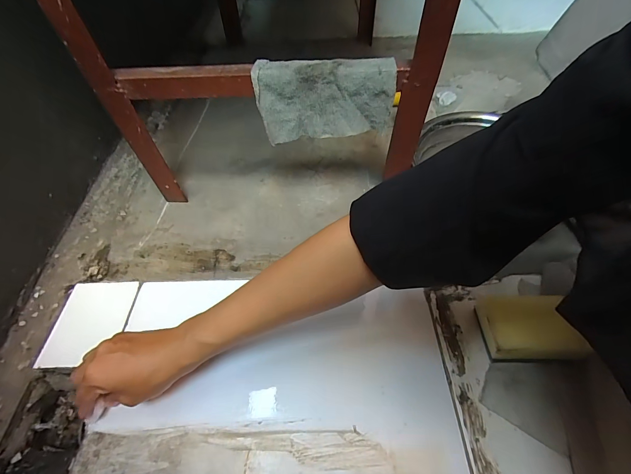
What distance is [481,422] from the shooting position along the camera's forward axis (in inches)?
12.93

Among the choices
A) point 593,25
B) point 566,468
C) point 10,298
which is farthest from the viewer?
point 10,298

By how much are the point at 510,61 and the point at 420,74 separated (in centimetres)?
60.3

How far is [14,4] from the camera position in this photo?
40.9 cm

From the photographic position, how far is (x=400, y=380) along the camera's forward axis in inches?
14.04

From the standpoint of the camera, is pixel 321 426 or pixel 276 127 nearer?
pixel 321 426

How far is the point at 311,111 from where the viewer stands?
40.1 cm

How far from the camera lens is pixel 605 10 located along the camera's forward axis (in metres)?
0.353

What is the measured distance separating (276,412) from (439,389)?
0.182 metres

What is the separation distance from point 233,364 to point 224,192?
301 millimetres

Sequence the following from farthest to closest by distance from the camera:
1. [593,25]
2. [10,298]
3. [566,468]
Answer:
[10,298] > [593,25] > [566,468]

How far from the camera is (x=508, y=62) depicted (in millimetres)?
774

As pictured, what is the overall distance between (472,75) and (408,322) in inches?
26.43

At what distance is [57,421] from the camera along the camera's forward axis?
1.289 ft

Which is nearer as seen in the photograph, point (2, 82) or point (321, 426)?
point (321, 426)

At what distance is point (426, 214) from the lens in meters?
0.225

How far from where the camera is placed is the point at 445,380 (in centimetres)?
35.3

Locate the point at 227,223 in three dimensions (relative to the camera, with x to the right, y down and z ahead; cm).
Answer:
(-14.4, -2.2, 51.0)

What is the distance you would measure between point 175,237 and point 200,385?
0.236m

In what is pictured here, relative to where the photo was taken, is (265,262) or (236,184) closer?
(265,262)

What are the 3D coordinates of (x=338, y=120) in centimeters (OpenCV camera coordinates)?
(3.0, -15.1, 40.6)

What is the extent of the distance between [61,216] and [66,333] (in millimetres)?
225

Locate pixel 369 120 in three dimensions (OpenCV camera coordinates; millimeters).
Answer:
(72, -153, 413)
